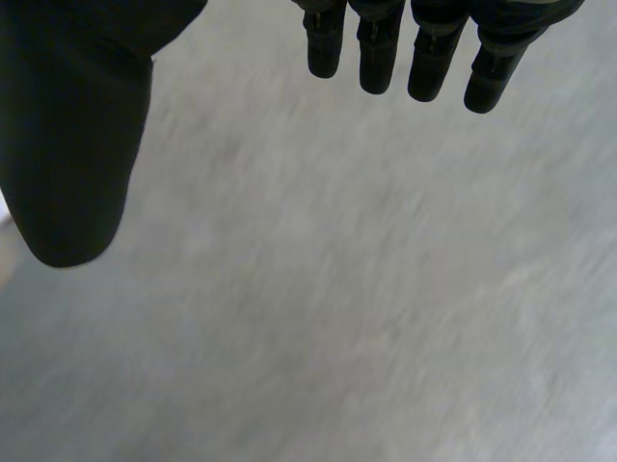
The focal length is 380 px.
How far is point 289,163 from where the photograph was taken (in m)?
0.606

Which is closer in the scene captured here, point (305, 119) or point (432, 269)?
point (305, 119)

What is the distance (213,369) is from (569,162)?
774mm

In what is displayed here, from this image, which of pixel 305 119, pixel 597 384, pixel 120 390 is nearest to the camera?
pixel 305 119

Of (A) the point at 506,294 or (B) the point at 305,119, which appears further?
(A) the point at 506,294

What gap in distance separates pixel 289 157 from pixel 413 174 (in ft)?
0.704

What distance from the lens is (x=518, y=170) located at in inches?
26.72

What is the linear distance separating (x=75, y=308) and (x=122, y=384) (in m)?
0.184

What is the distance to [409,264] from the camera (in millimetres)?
719

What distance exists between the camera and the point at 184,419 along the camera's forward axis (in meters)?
0.778

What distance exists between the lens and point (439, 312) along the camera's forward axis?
77.7 centimetres

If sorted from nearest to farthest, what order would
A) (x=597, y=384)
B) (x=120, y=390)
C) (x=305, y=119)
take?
(x=305, y=119), (x=120, y=390), (x=597, y=384)

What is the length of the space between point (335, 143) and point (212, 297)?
13.54 inches

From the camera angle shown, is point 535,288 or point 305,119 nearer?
point 305,119

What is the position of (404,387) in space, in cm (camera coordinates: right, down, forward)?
(22.1, 35.7, 84.4)

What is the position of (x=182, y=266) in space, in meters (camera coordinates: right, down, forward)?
(-0.208, 0.065, 0.645)

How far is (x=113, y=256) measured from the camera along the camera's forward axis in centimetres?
61.8

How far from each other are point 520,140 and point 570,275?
34.8 centimetres

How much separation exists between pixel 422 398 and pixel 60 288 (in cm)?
77.8

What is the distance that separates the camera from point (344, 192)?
640 mm

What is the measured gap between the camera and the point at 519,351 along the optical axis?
2.827 feet

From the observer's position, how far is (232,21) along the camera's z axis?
516 mm

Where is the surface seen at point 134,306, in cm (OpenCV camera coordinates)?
(-29.8, 13.7, 66.0)
